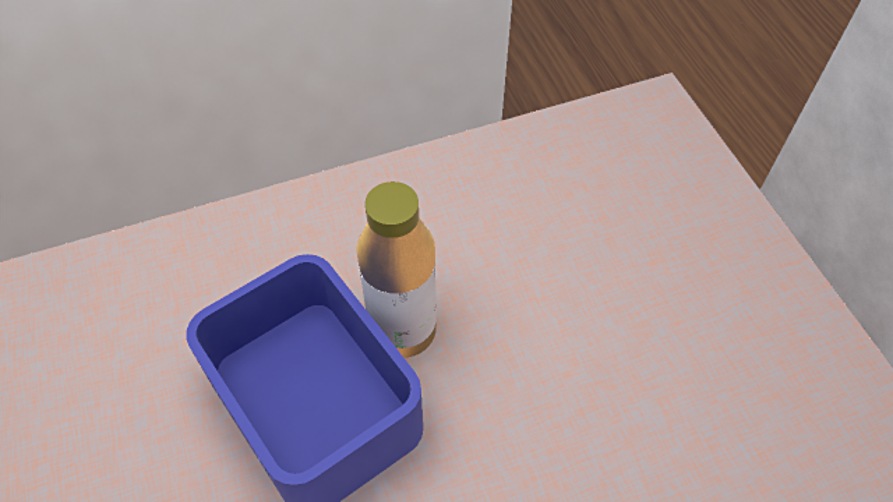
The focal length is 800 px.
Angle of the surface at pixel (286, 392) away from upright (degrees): 90 deg
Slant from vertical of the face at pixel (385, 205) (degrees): 90 deg
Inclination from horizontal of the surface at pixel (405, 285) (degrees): 89 deg
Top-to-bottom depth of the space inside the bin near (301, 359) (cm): 5.7 centimeters
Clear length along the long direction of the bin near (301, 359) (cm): 12.2 centimeters
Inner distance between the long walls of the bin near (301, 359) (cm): 8.9 centimeters
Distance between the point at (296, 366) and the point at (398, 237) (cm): 14.7 centimeters
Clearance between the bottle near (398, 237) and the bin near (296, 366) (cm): 0.5 centimeters
